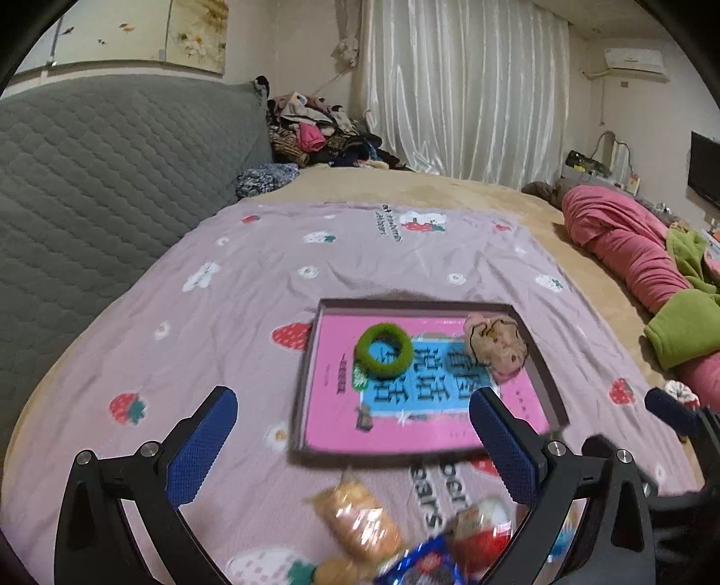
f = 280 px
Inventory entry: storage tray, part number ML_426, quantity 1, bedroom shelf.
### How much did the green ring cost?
The photo can't show what the green ring cost.

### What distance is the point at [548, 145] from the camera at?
2.027 m

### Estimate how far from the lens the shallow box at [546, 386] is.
0.288 m

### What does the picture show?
A gripper is over a bed with a strawberry-patterned sheet, where a shallow pink-bottomed box holds a green ring and a beige scrunchie, with some packaged snacks nearby.

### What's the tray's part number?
ML_426

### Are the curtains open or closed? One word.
Closed

